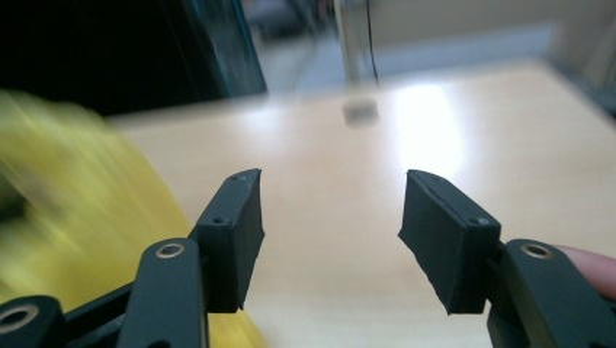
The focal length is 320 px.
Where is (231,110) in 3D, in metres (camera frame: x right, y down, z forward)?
(-0.138, -0.115, 0.576)

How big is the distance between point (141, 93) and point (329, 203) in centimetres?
143.7

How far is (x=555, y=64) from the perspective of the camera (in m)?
1.695

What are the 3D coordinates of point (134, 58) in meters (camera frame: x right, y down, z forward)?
(-0.752, -0.501, 1.364)

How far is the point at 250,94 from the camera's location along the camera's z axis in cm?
191.0

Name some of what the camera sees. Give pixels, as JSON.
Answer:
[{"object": "bag", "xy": [66, 210]}]

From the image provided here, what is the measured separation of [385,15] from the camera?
1416 millimetres

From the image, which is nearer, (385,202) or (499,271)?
(499,271)

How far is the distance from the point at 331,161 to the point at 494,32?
142.3cm

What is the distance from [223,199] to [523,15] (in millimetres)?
1701

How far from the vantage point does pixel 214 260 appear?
7.4cm

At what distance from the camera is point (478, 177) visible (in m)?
0.302

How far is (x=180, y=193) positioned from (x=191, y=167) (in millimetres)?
58

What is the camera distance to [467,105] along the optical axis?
1.334 feet

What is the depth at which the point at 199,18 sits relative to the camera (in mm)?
1450

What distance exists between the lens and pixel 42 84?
3.860 feet

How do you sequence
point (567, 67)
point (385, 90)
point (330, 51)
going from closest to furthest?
point (385, 90)
point (567, 67)
point (330, 51)

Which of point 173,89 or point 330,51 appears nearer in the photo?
point 173,89
